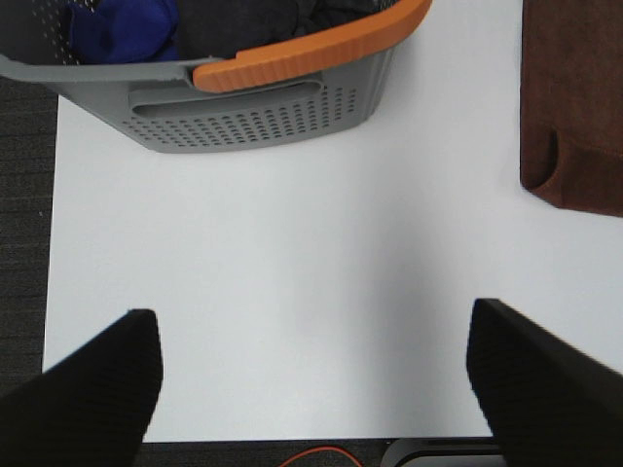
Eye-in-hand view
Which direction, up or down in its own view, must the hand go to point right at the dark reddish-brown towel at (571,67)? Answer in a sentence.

To line up on the dark reddish-brown towel, the camera view shows the gripper should go up.

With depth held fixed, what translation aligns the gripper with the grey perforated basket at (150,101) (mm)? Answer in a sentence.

Depth aside, aligning with the grey perforated basket needs a move of 91 mm left and 33 mm up.

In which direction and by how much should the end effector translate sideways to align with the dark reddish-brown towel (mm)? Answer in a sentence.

Centering the tool tip on the dark reddish-brown towel calls for a sideways translation of 243 mm right.

